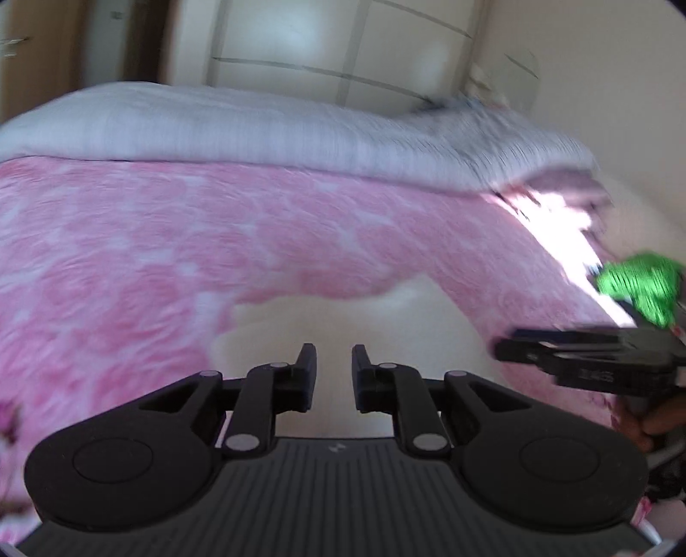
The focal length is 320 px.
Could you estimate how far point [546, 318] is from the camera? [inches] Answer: Roughly 17.0 inches
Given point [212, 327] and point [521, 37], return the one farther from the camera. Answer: Point [521, 37]
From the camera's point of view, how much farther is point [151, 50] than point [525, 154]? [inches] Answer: Roughly 58.6 inches
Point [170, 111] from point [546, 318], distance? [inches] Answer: Roughly 34.4 inches
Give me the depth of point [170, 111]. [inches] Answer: Roughly 23.8 inches
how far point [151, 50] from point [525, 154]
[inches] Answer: Roughly 138.7 inches
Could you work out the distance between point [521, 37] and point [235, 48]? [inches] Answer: Roughly 74.7 inches
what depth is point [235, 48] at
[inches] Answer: Roughly 63.9 inches
